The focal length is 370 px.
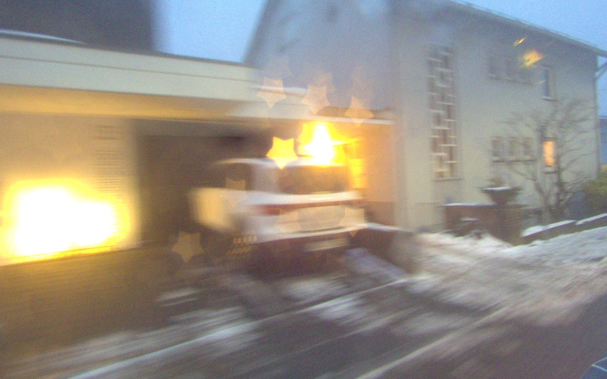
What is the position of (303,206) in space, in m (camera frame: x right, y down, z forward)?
(0.00, 0.22, 5.11)

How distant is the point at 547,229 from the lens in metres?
9.06

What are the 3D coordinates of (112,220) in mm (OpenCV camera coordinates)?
(-3410, 527, 6670)

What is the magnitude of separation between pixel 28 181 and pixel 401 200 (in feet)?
27.3

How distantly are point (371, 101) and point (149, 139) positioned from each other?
6205mm

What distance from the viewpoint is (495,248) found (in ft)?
26.2

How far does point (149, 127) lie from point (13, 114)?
2523 mm

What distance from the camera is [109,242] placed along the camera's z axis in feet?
21.5

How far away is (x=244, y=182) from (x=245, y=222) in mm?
691

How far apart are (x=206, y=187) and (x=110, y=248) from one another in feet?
6.47

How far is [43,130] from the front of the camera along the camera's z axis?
242 inches

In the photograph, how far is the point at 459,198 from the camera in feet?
37.7

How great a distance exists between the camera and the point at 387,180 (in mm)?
10572

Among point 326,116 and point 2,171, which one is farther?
point 326,116

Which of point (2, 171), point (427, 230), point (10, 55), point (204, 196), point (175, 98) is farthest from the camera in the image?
point (427, 230)

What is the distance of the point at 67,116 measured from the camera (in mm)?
6313

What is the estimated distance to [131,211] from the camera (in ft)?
23.5

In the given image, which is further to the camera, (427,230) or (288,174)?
(427,230)

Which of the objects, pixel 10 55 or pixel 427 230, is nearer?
pixel 10 55

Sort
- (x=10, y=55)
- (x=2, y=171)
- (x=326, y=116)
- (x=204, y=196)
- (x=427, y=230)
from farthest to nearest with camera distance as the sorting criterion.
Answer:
(x=427, y=230) > (x=326, y=116) > (x=204, y=196) > (x=2, y=171) > (x=10, y=55)

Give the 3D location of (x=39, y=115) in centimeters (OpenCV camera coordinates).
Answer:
(-434, -118, 612)

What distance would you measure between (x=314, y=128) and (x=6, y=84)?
7.26 meters

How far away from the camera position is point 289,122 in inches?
336
